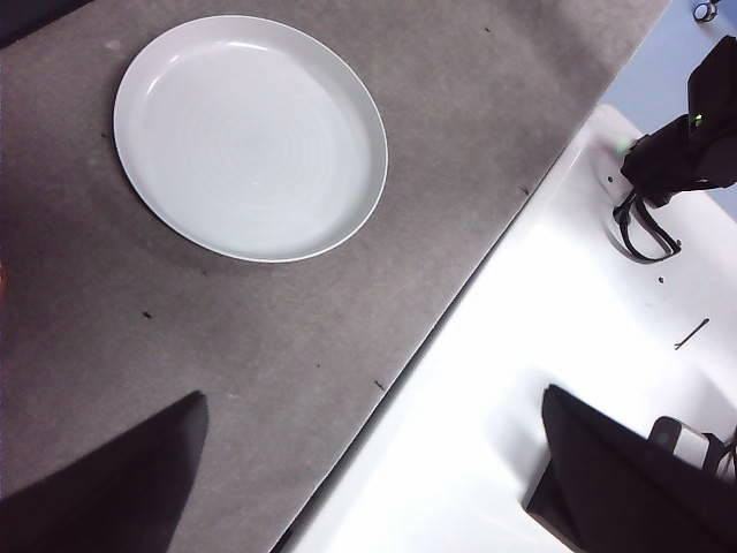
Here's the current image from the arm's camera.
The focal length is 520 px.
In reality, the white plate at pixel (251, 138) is 18.7 cm wide.
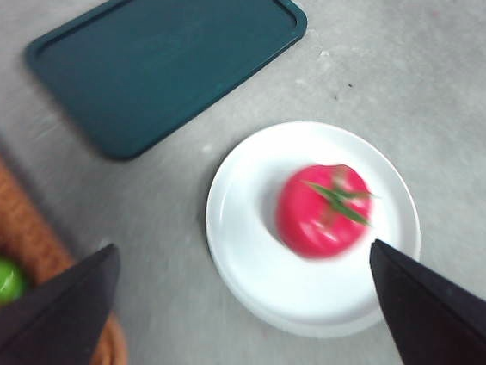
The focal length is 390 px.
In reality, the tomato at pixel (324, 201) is 7.3 cm wide.
